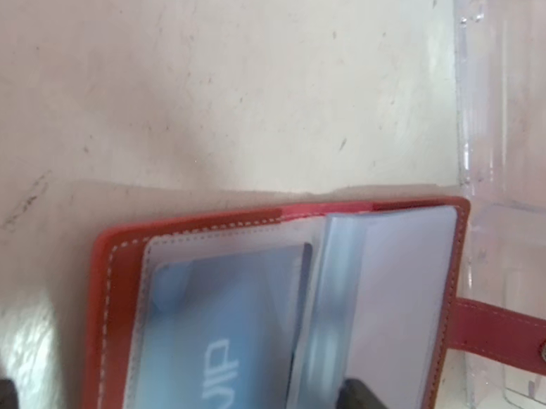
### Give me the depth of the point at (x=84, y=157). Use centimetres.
9.4 centimetres

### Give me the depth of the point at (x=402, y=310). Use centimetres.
18.4 centimetres

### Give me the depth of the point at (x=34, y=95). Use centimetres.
8.3 centimetres

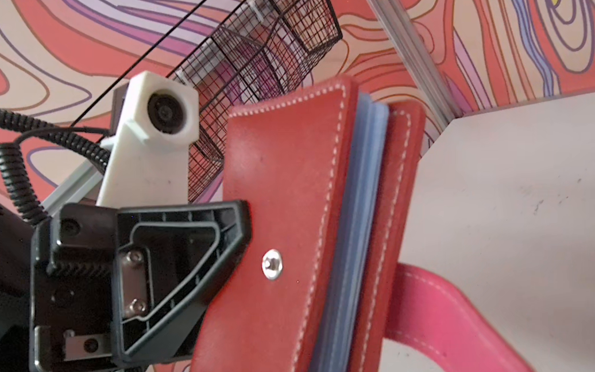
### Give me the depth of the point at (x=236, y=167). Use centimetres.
15.2 centimetres

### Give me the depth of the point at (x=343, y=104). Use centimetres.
10.4 centimetres

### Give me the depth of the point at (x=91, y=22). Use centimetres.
60.1 centimetres

